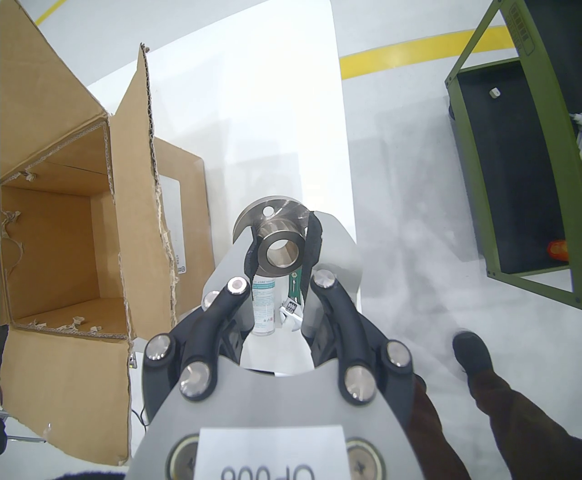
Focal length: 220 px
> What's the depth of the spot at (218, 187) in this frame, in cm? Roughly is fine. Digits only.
36
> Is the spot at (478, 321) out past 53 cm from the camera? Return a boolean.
True
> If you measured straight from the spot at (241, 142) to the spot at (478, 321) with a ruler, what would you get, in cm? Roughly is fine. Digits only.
98
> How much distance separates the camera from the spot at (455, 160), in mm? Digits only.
756
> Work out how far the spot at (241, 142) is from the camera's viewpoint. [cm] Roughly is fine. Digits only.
35
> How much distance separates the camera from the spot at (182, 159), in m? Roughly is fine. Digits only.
0.31
